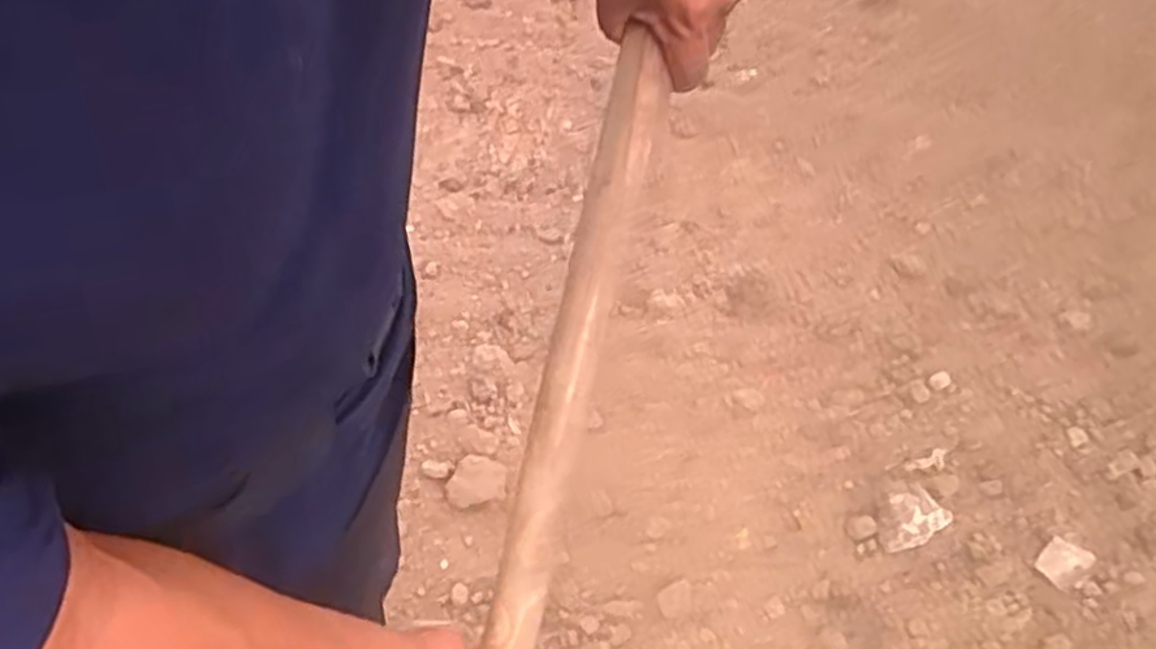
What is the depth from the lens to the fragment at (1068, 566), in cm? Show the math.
Opposite edges: (1046, 544), (1084, 578)
Physical size across the line of sight ≈ 8.6 cm
Apparent size = √((1084 − 1046)² + (578 − 544)²) = 51 px
Focal length ≈ 880 px
Distance from the camera = focal length × physical size ÷ apparent size = 880 × 8.6 ÷ 51 = 148.4 cm
